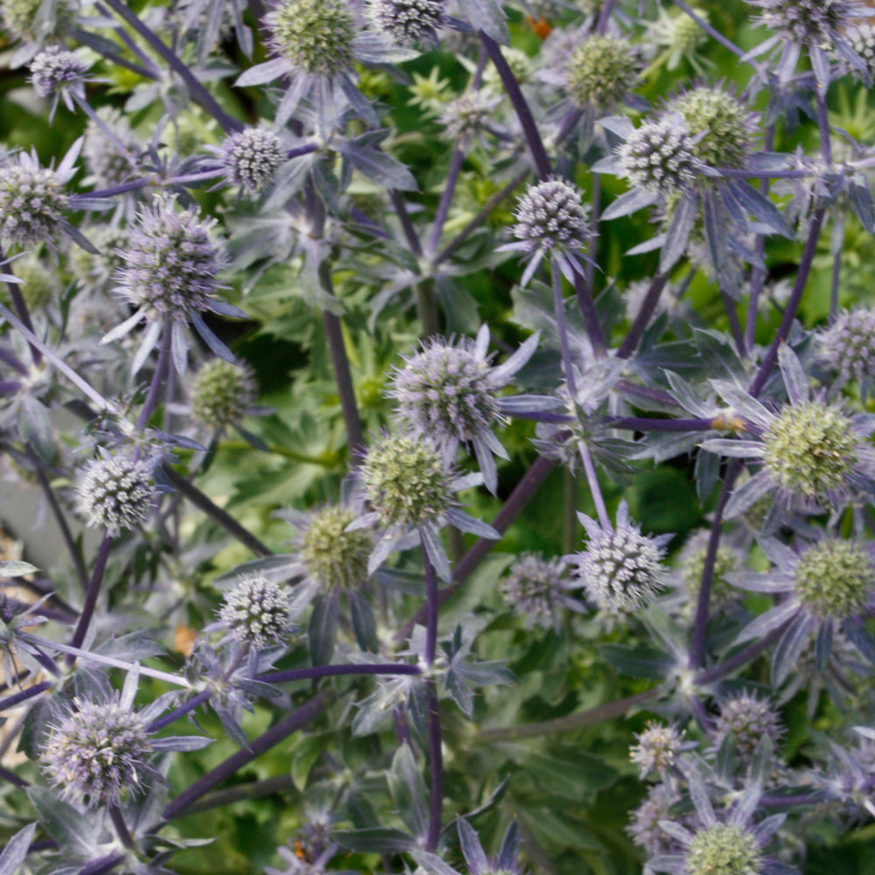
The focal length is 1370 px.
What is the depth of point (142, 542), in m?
0.272
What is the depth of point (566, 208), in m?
0.202
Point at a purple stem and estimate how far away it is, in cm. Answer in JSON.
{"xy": [709, 568], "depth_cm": 23.1}
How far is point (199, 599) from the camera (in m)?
0.299
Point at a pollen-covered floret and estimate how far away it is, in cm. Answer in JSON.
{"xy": [171, 262], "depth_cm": 21.2}
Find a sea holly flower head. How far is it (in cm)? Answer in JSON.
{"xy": [458, 395], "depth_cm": 20.2}
